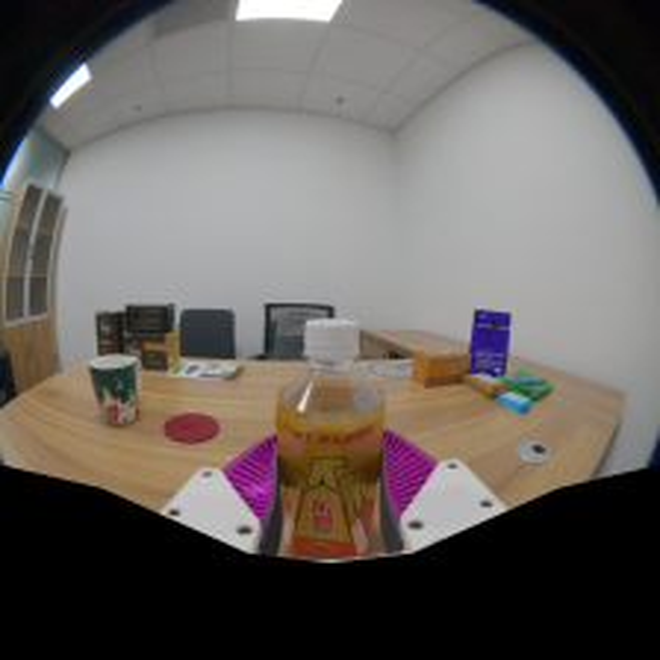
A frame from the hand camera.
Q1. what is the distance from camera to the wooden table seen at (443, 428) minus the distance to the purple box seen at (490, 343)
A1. -25.6 cm

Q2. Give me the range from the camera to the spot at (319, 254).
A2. 191.4 cm

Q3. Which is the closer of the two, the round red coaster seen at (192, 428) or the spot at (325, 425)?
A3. The spot at (325, 425)

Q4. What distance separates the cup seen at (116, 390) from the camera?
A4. 25.4 cm

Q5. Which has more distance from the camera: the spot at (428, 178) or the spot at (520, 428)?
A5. The spot at (428, 178)

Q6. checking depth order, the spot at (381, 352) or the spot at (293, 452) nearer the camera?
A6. The spot at (293, 452)

